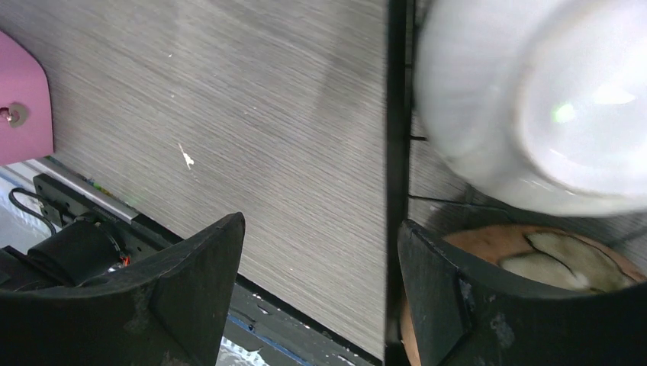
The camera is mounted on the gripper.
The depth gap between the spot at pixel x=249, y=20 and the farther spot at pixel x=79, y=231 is 139mm.
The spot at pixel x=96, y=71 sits 267mm from the camera.
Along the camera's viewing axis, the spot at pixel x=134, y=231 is 351mm out.
